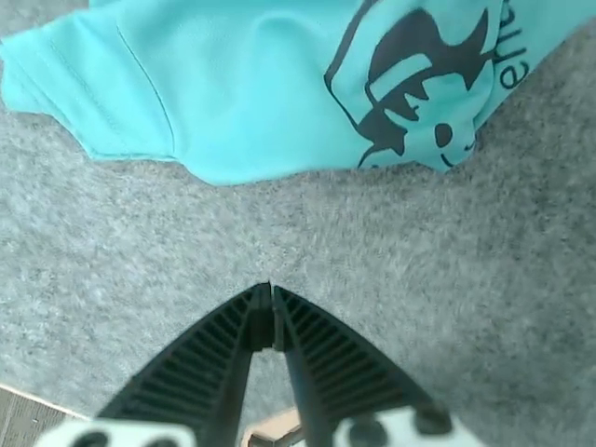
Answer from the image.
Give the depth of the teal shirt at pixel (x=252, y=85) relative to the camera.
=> 17.8 cm
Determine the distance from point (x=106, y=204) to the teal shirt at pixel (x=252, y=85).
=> 10.9 cm
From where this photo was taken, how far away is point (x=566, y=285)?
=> 23.1 cm
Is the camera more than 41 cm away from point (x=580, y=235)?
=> no
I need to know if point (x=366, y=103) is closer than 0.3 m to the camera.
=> yes
